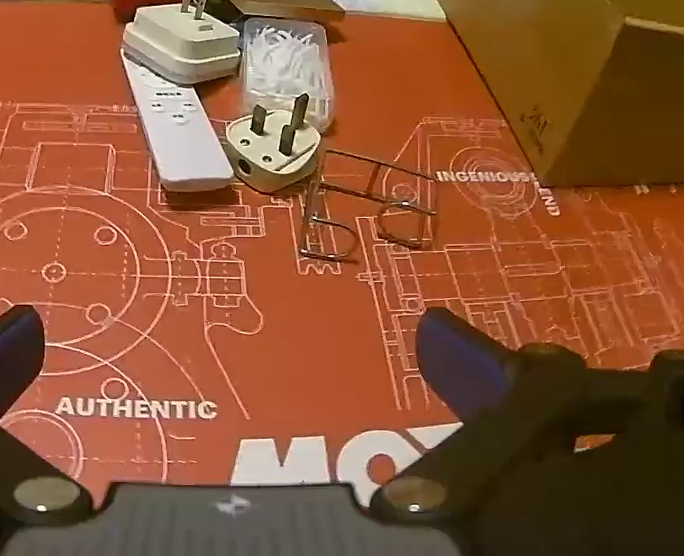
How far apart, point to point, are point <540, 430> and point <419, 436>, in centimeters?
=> 20.7
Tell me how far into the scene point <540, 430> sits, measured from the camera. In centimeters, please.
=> 8.2
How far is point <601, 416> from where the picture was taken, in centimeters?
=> 9.0
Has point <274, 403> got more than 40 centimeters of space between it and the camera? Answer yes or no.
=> no
